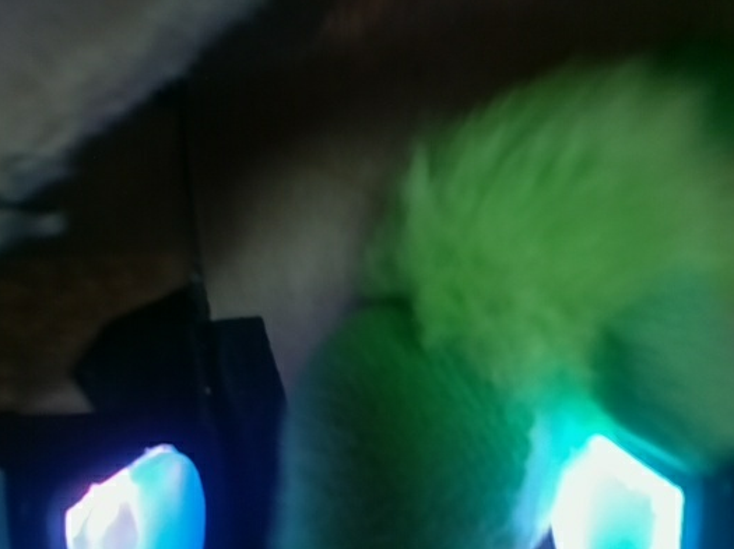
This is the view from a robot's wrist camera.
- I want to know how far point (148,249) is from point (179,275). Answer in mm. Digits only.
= 9
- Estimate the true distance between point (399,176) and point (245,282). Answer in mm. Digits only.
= 36
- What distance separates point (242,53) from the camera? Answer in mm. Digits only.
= 94
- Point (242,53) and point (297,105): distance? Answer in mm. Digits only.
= 17
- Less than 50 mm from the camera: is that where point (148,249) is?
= no
